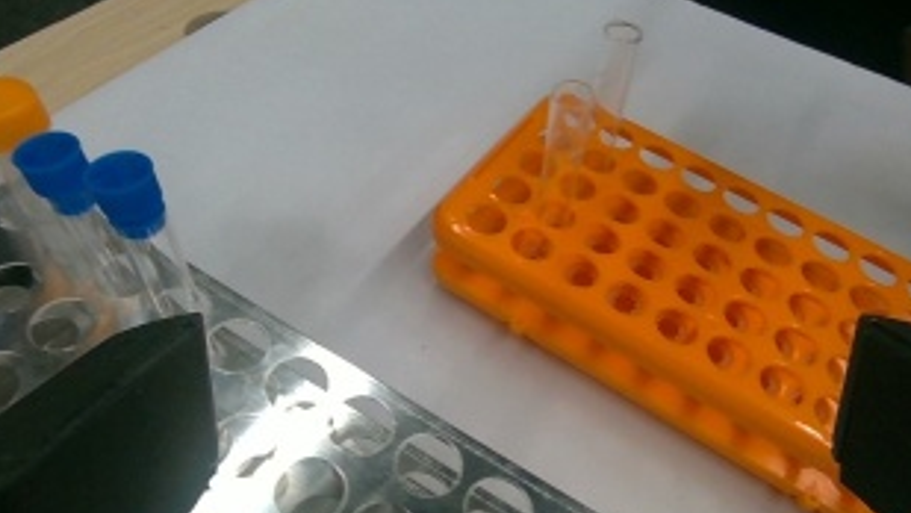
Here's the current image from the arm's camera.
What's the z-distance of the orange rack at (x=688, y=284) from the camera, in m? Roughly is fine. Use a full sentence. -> The orange rack at (x=688, y=284) is at a depth of 0.27 metres.
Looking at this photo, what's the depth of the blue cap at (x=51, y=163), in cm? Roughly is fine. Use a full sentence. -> Along the camera's viewing axis, the blue cap at (x=51, y=163) is 16 centimetres out.
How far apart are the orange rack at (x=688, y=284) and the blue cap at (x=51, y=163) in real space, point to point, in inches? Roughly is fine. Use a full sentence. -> In the real scene, the orange rack at (x=688, y=284) and the blue cap at (x=51, y=163) are separated by 9 inches, point to point.
